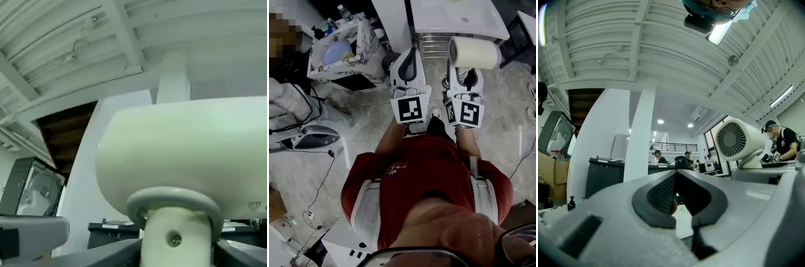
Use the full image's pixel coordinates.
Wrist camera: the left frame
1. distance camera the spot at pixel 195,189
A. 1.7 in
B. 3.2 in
B
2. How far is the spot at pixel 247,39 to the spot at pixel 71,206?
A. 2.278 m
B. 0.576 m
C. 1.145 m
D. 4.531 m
A
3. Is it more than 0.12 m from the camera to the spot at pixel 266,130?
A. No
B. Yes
A
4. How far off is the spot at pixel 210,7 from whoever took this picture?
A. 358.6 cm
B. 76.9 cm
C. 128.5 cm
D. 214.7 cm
C
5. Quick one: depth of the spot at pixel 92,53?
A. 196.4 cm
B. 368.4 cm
A
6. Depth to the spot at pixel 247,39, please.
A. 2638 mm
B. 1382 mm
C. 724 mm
B
